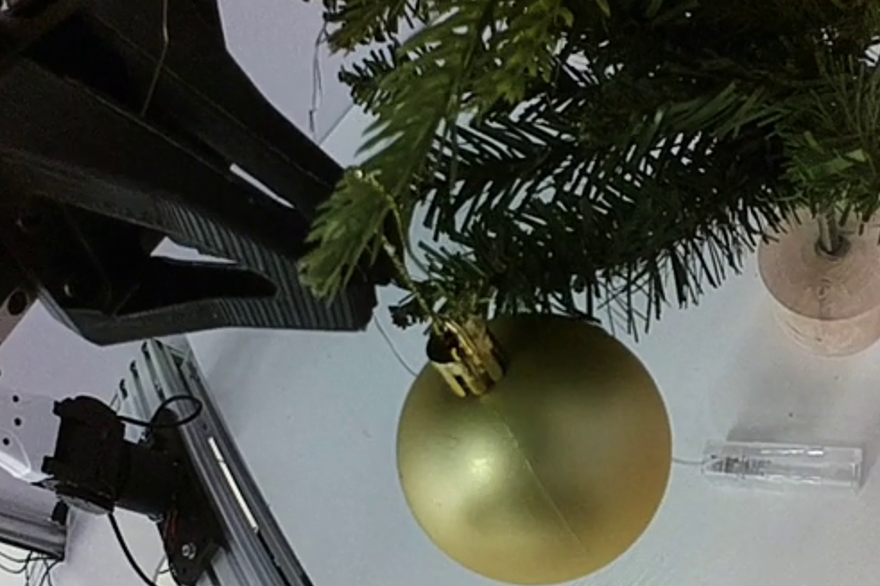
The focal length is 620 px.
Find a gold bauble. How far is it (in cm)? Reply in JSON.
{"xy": [536, 448], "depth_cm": 10.7}
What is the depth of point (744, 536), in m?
0.286
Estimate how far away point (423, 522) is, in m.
0.118
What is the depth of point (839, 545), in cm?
26.0
